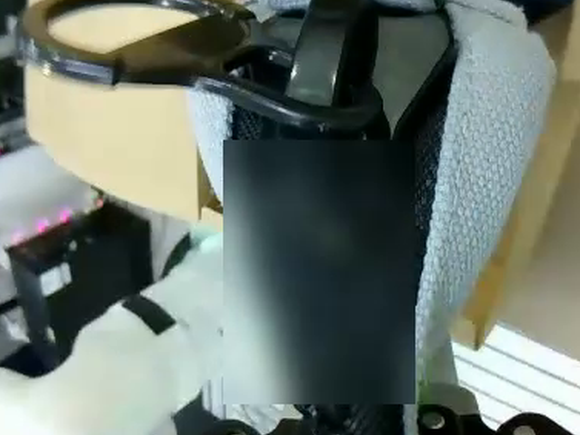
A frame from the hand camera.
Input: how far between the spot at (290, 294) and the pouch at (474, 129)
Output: Approx. 3.7 cm
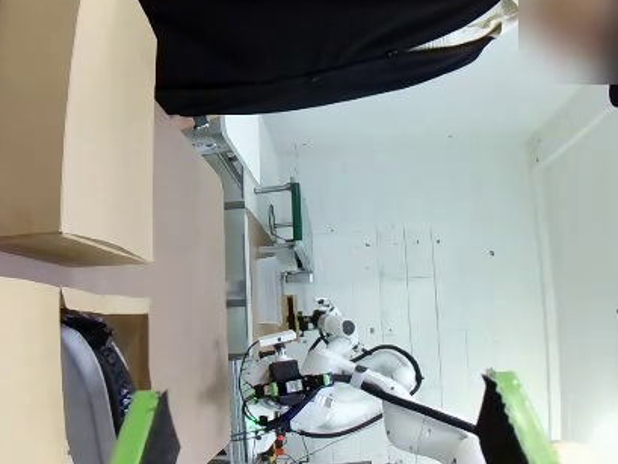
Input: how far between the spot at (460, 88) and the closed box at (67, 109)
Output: Approx. 313.1 cm
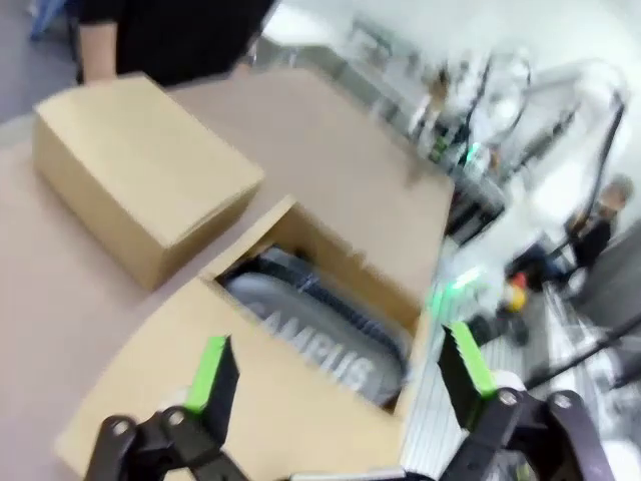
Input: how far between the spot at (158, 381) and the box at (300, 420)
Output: Approx. 11.7 cm
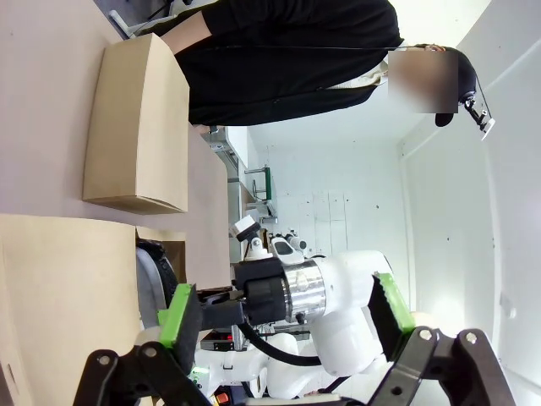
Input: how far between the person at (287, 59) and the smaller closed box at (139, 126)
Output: Approx. 48.8 cm
